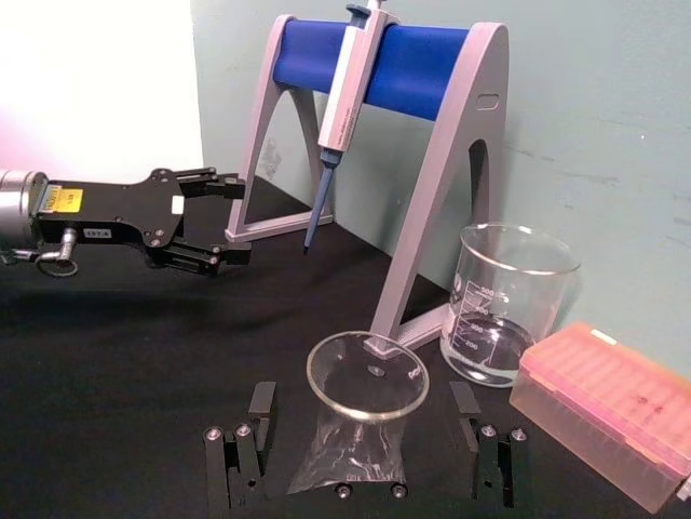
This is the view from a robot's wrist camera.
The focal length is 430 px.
- front-most of the flask at (353, 443), the spot at (592, 487): the flask at (353, 443)
- the spot at (507, 406) z-depth: 346 millimeters
- sensor-to-spot at (469, 48) distance: 298 millimeters
